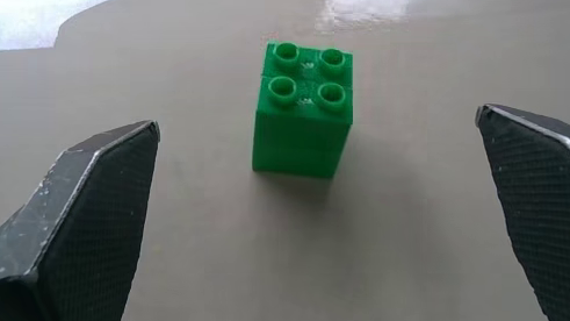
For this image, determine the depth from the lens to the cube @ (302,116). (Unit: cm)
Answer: 13.9 cm.
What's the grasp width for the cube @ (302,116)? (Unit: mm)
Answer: 29 mm.
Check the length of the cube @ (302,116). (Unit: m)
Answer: 0.044 m.
